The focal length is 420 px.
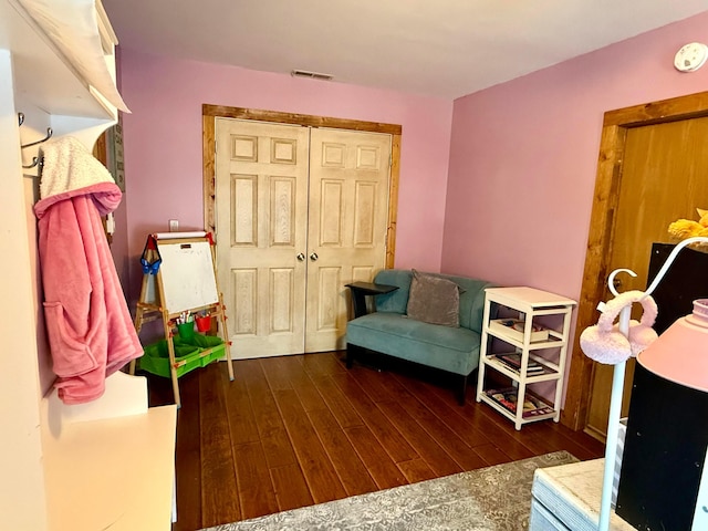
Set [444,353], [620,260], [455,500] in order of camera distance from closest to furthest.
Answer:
[455,500] < [620,260] < [444,353]

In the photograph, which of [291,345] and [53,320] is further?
[291,345]

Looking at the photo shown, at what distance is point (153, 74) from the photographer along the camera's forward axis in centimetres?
302

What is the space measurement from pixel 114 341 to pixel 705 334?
1.49 m

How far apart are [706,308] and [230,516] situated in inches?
74.4

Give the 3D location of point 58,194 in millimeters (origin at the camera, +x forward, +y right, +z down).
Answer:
(1175, -831, -200)

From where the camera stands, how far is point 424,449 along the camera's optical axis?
237cm

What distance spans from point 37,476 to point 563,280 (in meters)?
2.79

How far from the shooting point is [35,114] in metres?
1.20

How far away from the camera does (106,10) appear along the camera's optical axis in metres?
2.23

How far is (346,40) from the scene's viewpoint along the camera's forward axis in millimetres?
2541

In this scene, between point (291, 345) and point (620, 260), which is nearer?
point (620, 260)

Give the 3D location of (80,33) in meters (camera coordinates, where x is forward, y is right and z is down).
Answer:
(0.79, -0.51, -0.43)

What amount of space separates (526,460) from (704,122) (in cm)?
194

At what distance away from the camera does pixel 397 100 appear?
3697 mm

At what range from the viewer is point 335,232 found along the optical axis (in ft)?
12.1

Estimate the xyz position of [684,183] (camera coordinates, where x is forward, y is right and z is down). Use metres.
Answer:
(2.12, 1.67, -0.42)

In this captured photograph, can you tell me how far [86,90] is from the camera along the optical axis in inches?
42.1

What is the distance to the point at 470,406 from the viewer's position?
2.91m

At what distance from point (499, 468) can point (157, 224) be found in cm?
283

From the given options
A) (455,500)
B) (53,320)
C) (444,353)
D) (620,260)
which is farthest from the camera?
(444,353)

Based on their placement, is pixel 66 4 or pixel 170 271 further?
pixel 170 271

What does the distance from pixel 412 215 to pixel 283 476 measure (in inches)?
100
